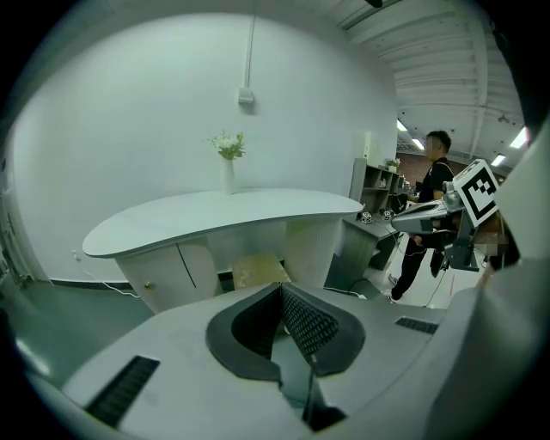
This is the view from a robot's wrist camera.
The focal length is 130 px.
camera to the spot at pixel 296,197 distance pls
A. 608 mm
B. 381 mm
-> A. 608 mm
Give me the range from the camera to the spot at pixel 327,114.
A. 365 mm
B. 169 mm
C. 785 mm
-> C. 785 mm
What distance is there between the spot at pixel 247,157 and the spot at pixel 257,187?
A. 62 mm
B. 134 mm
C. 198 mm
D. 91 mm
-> C. 198 mm
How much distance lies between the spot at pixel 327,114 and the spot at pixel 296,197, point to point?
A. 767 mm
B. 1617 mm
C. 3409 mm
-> A. 767 mm
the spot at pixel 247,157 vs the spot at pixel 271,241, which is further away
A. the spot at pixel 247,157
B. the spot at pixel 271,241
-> B. the spot at pixel 271,241
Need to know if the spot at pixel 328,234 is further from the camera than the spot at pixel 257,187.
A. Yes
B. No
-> B. No
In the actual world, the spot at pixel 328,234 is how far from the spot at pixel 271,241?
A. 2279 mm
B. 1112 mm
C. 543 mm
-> C. 543 mm
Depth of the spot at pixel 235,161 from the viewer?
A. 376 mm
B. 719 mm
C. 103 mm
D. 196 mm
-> B. 719 mm
